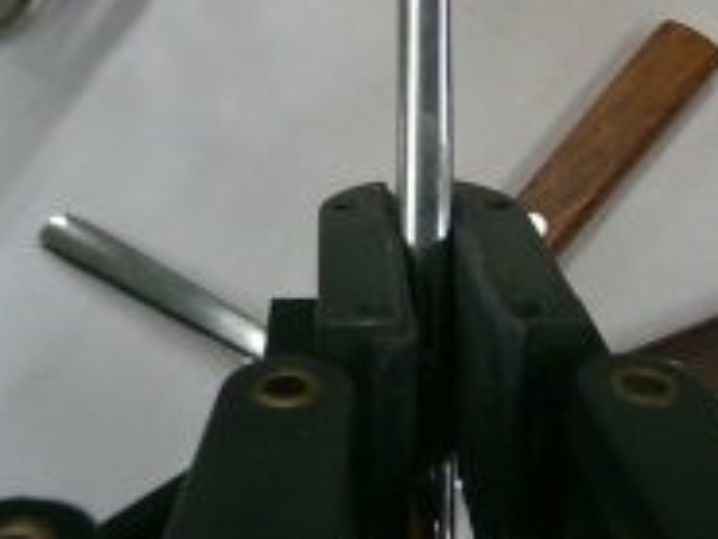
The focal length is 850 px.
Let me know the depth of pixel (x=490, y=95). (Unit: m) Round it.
0.19
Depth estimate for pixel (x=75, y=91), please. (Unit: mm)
194
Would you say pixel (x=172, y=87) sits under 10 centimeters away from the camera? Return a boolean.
false
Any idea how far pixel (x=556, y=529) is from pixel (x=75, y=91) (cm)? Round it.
16
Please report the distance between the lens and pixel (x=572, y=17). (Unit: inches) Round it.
8
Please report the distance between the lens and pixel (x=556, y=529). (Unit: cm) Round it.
8
